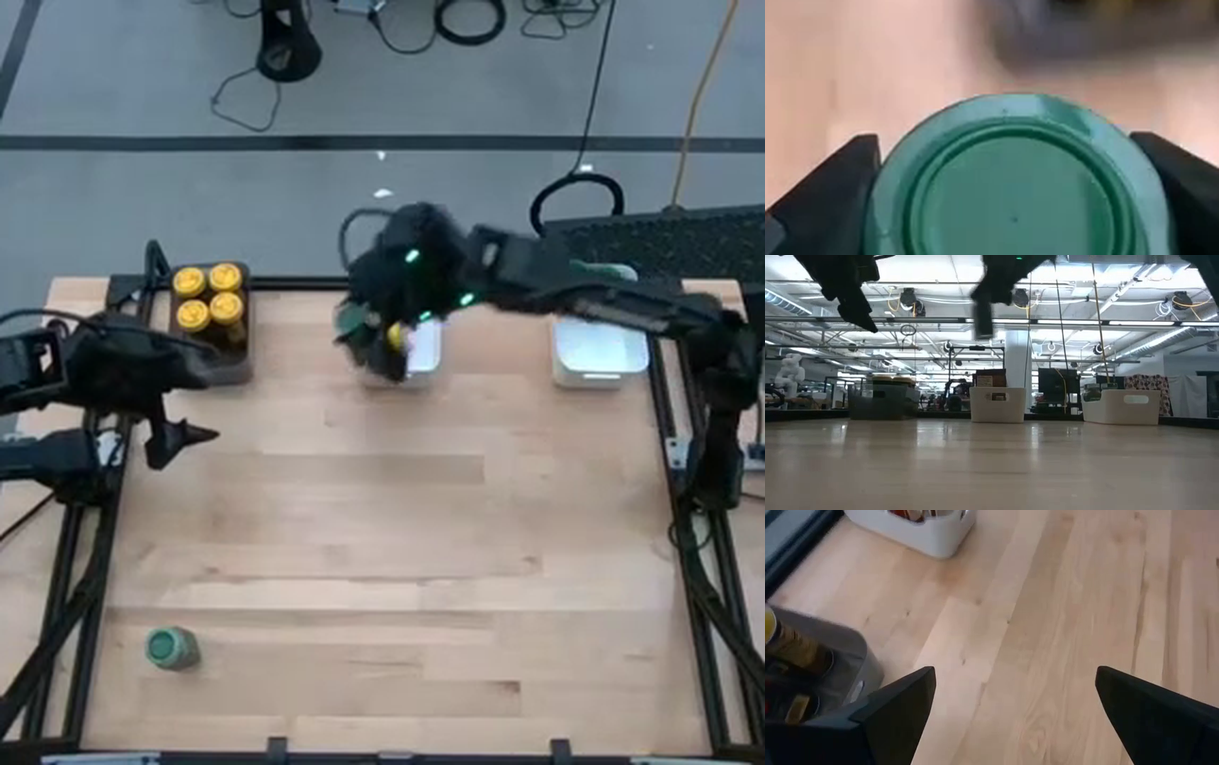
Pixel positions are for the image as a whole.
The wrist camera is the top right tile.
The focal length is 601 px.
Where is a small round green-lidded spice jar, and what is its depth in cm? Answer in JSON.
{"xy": [1020, 222], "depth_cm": 8.7}
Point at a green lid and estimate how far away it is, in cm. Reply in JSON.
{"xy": [891, 228], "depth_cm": 8.9}
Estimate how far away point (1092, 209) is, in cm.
8.7
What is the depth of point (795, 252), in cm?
6.7
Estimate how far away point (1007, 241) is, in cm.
8.5
